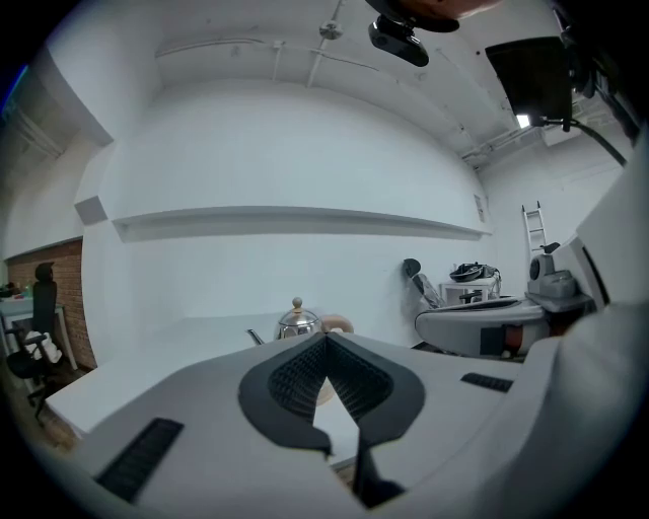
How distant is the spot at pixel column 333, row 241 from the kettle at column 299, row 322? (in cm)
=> 93.4
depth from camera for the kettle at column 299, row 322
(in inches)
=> 12.7
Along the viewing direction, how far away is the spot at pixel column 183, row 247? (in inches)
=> 33.2
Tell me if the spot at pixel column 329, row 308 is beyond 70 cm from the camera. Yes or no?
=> yes
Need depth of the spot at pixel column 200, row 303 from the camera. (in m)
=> 0.864
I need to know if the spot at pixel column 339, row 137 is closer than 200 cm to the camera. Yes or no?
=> yes
